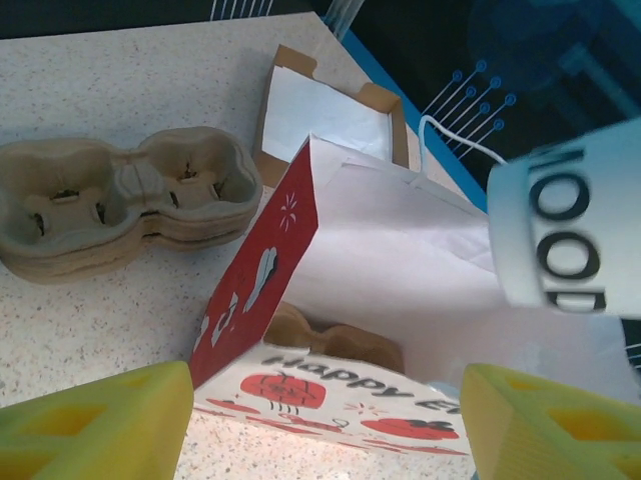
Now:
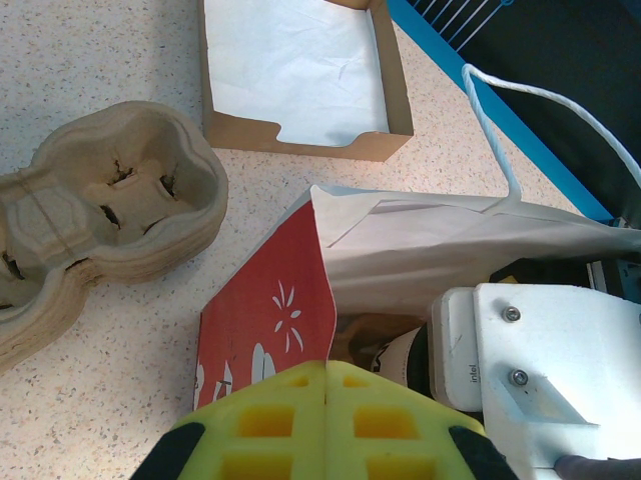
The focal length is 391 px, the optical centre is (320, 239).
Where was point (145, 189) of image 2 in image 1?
[201, 188]
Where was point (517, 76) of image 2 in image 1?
hidden
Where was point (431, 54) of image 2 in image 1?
[436, 156]
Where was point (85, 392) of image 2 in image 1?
[113, 328]
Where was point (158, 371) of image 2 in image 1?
[171, 329]
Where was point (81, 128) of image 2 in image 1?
[174, 134]
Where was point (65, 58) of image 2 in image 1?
[165, 102]
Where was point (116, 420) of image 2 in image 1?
[130, 356]
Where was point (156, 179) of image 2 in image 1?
[210, 184]
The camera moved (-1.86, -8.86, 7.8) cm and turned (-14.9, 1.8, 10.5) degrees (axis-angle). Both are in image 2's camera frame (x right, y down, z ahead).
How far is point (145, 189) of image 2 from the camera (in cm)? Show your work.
Match in image 1: (201, 188)
Lens distortion: small
Without the rotation = (201, 188) rotated by (14.9, -1.8, -10.5) degrees = (162, 104)
Shift in y = 104 − 189 = -85 px
Pixels from centre = 104 − 239 = -135 px
Depth = (focal length × move down − pixels from centre × move ahead) / shift = (391 × (-8.86) − (-135) × 7.8) / (-85) = (-3464.26 − (-1053)) / (-85) = -2411.26 / (-85) = 28.4 cm
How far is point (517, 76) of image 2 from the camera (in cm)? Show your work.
Match in image 1: hidden, so can't triangulate
Depth ≈ 56.0 cm
